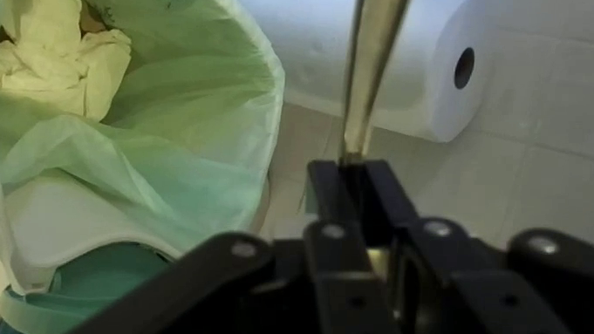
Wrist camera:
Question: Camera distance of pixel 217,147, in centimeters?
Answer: 52.5 cm.

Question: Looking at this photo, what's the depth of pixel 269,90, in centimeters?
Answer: 51.4 cm.

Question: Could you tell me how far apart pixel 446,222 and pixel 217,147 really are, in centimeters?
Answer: 40.3 cm.

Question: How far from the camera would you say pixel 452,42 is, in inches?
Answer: 24.8 in.

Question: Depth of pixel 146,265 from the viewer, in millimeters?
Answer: 425 mm.

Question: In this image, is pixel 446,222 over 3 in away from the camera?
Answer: Yes.

